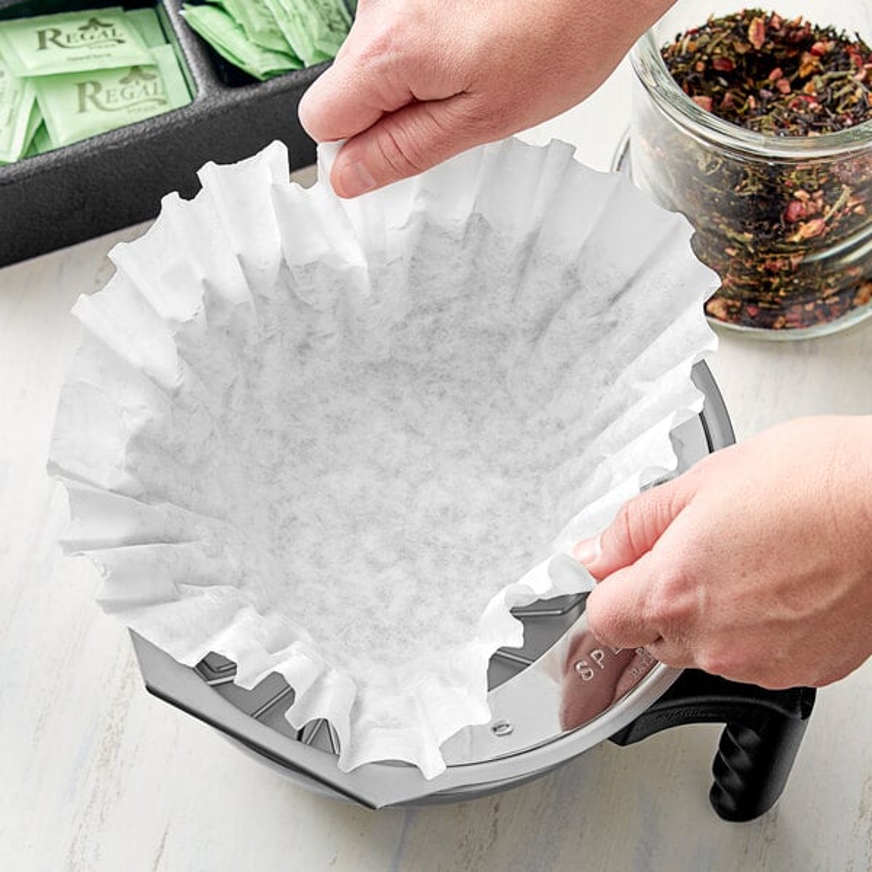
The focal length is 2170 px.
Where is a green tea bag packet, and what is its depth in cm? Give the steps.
Location: (109, 98)
Edges: (42, 115), (183, 77)
Apparent size = √((183 - 42)² + (115 - 77)²) = 146 px
Physical size ≈ 6.4 cm
Depth = focal length · physical size / apparent size = 2170 · 6.4 / 146 = 95.1 cm
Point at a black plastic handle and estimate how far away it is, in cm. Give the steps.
Location: (740, 740)
Edges: (659, 699), (792, 765)
Apparent size = √((792 - 659)² + (765 - 699)²) = 148 px
Physical size ≈ 5.3 cm
Depth = focal length · physical size / apparent size = 2170 · 5.3 / 148 = 77.7 cm
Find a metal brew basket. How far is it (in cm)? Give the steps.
Location: (507, 695)
Edges: (255, 756), (730, 442)
Apparent size = √((730 - 255)² + (756 - 442)²) = 569 px
Physical size ≈ 19.8 cm
Depth = focal length · physical size / apparent size = 2170 · 19.8 / 569 = 75.5 cm
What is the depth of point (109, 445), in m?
0.779
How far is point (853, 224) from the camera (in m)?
0.885
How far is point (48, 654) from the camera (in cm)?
88.2
